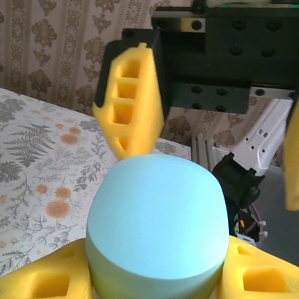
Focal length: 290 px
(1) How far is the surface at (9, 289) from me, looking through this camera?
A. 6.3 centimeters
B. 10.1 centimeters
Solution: A
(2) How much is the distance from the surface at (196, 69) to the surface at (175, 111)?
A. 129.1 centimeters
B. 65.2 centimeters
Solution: B
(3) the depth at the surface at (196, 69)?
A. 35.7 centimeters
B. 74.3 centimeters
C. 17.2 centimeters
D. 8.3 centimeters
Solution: C
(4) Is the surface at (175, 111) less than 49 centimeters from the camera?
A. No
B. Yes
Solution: A
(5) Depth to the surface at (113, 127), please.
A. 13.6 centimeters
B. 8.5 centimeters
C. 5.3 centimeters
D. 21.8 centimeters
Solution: A
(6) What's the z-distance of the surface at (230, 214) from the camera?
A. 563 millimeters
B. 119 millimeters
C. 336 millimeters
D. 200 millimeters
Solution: A
